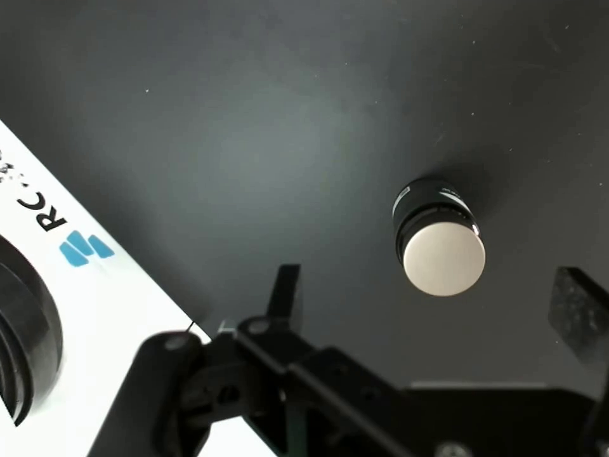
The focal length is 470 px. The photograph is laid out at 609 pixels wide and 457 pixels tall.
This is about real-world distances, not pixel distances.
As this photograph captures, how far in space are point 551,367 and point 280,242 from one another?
300mm

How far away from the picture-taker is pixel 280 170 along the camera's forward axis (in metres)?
0.425

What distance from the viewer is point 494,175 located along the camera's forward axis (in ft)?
1.303

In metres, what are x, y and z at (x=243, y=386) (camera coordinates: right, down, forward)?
(-0.015, 0.039, 0.115)

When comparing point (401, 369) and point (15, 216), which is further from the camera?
point (401, 369)

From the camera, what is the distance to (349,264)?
0.445 metres

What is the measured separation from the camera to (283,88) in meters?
0.402

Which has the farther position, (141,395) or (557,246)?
(557,246)

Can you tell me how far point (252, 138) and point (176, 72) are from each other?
0.277 ft

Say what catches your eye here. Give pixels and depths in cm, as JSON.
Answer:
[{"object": "small dark bottle", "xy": [439, 239], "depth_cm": 30.1}, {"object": "round black stepped disc", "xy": [29, 324], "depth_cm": 36.1}, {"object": "white cardboard box", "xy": [117, 292], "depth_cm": 44.8}]

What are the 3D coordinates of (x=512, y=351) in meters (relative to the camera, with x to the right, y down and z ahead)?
(0.209, 0.124, 0.452)

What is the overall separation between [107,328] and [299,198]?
0.203 m

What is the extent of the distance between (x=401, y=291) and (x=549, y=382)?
0.184 m

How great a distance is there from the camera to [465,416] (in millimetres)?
85

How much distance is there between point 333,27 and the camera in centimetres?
38.1

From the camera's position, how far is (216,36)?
39.9cm

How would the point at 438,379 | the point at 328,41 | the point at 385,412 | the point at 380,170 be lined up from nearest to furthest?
the point at 385,412 → the point at 328,41 → the point at 380,170 → the point at 438,379

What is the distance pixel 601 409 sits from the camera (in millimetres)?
75
